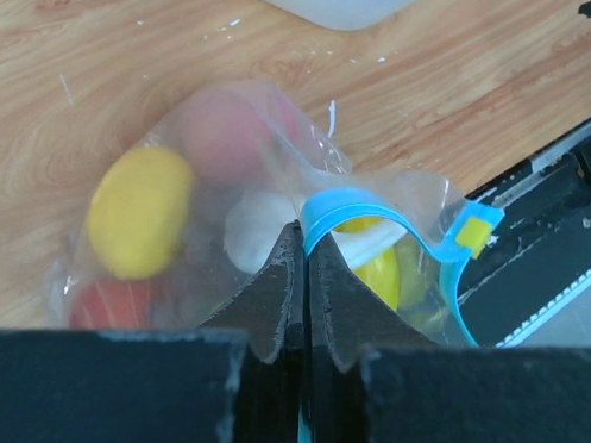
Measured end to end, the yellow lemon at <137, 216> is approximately 8.3 cm.
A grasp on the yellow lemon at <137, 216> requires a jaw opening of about 5.5 cm.
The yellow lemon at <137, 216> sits 30.4 cm from the camera.
